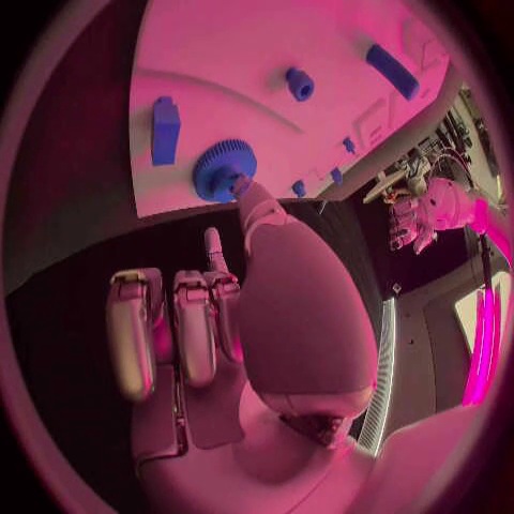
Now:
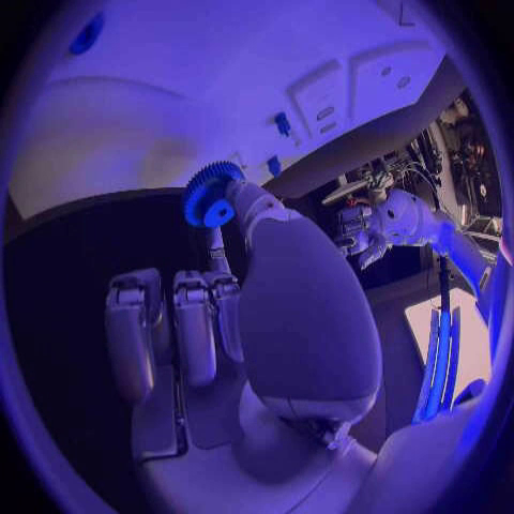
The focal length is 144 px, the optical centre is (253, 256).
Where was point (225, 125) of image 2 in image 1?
[316, 150]
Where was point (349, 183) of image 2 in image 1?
[388, 176]
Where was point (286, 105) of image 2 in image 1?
[352, 131]
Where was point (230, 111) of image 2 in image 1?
[321, 141]
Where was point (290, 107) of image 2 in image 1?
[353, 132]
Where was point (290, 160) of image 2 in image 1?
[346, 167]
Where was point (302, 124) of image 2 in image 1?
[359, 141]
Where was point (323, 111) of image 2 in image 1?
[375, 130]
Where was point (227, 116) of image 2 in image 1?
[319, 144]
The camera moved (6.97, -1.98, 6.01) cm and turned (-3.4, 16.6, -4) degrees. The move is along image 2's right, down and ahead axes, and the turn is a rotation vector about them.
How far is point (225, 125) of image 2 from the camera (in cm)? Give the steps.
In image 1: (316, 150)
Lens distortion: too large to triangulate
Depth ≈ 11.4 cm
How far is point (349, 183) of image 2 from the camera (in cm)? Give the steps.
In image 1: (388, 176)
Lens distortion: too large to triangulate
Depth ≈ 124.9 cm
